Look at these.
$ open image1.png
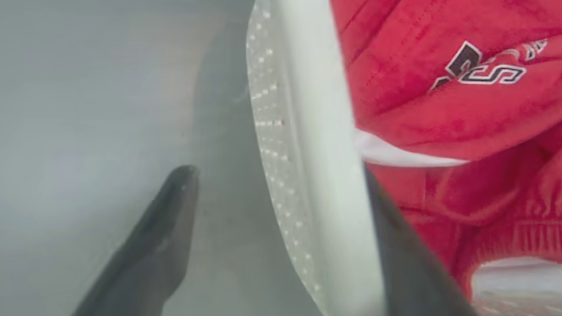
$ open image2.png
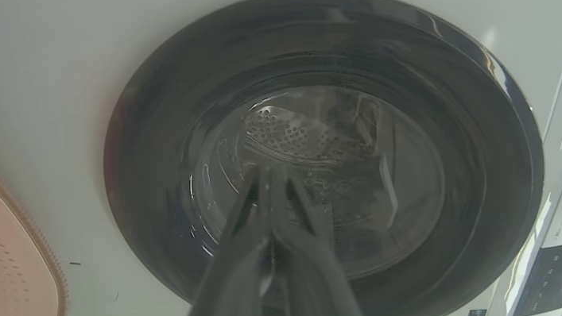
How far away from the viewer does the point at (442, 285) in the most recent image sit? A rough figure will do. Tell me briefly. About 48 cm from the camera.
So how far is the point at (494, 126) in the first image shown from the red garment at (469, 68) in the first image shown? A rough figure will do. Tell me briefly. 3 cm or so.
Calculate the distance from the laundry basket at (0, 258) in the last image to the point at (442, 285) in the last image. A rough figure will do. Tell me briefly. 54 cm or so.
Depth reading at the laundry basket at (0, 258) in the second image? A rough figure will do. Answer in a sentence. It's 47 cm away.
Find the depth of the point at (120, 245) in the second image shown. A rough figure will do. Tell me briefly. About 57 cm from the camera.
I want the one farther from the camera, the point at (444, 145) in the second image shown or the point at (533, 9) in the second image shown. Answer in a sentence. That's the point at (444, 145) in the second image shown.
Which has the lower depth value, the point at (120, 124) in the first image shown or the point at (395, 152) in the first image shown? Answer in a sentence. It's the point at (395, 152) in the first image shown.
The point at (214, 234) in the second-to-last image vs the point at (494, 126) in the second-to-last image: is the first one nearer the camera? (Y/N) N.
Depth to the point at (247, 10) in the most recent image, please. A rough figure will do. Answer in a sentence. It's roughly 32 cm from the lens.
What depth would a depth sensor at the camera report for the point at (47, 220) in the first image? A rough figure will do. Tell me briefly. Maybe 20 cm.
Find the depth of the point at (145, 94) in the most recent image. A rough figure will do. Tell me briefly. Roughly 38 cm from the viewpoint.
